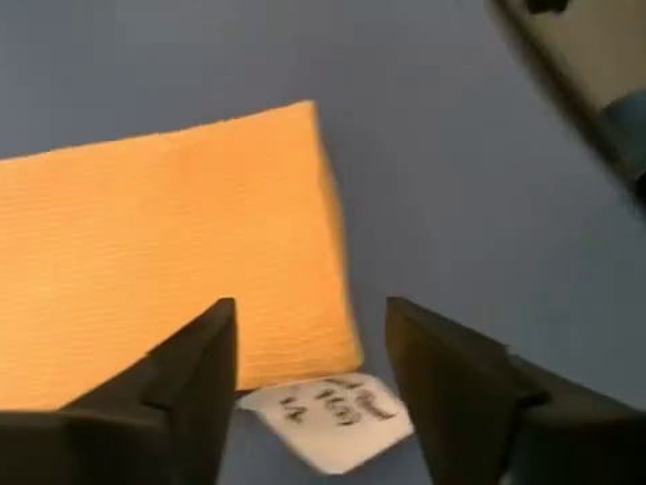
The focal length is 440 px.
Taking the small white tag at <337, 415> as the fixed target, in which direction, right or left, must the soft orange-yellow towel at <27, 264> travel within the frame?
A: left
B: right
B
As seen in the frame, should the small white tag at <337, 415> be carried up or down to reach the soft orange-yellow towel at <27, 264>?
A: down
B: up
B
